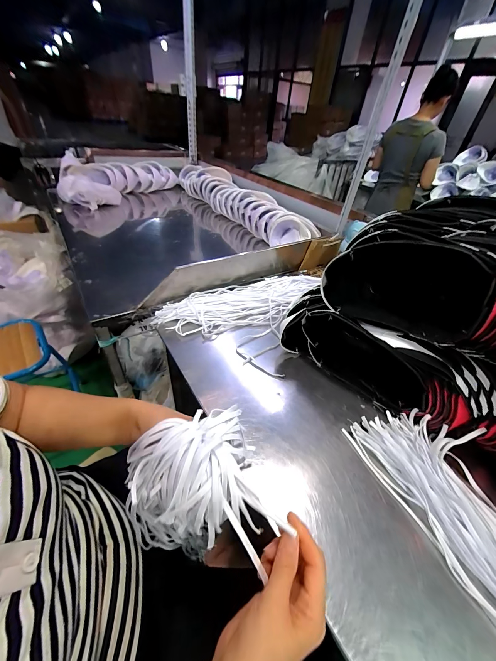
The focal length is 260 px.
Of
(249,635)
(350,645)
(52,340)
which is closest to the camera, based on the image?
(249,635)

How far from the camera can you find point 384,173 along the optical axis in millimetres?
1952

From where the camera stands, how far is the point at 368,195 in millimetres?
2297

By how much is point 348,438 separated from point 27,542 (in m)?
0.41

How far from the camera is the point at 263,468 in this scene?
1.281 ft

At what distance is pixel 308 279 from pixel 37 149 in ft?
8.23

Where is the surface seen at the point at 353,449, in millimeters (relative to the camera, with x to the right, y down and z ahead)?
(172, 195, 421)

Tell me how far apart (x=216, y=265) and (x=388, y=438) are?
20.77 inches

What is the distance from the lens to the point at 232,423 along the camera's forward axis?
315mm

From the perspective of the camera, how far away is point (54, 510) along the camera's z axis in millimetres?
226

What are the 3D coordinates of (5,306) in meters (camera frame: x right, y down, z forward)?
(-1.181, -0.116, 1.256)

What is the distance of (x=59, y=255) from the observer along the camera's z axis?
1.35m

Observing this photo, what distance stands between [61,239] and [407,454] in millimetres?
1790

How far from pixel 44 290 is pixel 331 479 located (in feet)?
4.87

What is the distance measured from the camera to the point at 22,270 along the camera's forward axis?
4.576 ft

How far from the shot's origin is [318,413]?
46.4cm

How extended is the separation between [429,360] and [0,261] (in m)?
1.89

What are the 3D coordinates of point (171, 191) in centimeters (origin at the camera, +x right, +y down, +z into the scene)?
(-48.3, -88.5, 163.5)

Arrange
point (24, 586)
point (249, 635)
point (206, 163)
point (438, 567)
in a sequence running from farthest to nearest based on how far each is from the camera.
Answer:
point (206, 163)
point (438, 567)
point (249, 635)
point (24, 586)

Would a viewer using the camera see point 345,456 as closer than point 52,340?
Yes

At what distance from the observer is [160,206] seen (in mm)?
1627

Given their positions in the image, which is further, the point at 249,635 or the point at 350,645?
the point at 350,645

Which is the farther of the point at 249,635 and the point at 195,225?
the point at 195,225
